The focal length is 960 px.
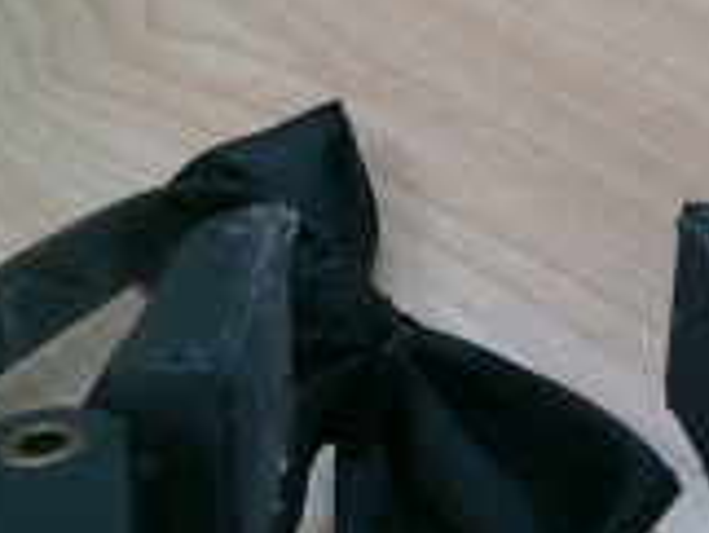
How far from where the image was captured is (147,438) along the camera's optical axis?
0.234 feet

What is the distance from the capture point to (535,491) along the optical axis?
4.75 inches

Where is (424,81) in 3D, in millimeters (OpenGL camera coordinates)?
(15, 38, -196)

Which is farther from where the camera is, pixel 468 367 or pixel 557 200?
pixel 557 200

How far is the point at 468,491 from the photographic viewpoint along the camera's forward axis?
12.2 cm

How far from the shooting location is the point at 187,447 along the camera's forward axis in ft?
0.234

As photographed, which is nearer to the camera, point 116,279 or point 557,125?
point 116,279

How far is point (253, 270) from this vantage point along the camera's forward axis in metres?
0.087

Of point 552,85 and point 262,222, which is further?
point 552,85

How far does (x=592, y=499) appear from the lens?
0.117 m

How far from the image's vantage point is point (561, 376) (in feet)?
0.476

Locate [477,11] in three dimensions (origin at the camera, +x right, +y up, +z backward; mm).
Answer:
(27, 56, -208)

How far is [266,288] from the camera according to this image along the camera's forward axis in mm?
88

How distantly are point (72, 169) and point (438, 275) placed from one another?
3.27 inches

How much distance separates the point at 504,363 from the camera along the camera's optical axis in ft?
0.428

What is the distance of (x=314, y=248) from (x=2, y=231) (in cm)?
8.3

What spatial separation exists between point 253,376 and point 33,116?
15.4 centimetres

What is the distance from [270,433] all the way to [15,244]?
0.389 ft

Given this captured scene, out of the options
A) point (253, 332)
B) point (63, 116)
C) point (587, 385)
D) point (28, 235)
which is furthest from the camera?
point (63, 116)

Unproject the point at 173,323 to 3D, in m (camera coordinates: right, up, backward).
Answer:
(-0.014, -0.004, -0.077)

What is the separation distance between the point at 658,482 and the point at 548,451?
14 mm

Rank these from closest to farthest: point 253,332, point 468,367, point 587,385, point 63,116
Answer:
1. point 253,332
2. point 468,367
3. point 587,385
4. point 63,116
